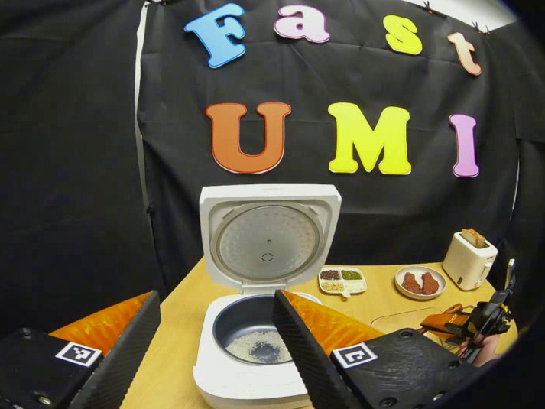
[request] in the picture how much farther away the spot at <112, 205> is than the spot at <76, 199>
A rough figure will do. Tell me briefly.
[reply] By about 15cm.
[request] In terms of depth, which comes first from the camera: the spot at <400, 193> or the spot at <277, 332>? Answer in a sentence.
[reply] The spot at <277, 332> is the nearer one.
[request] Find out if the spot at <132, 260> is farther than 40cm from the camera
Return a boolean.
[reply] true
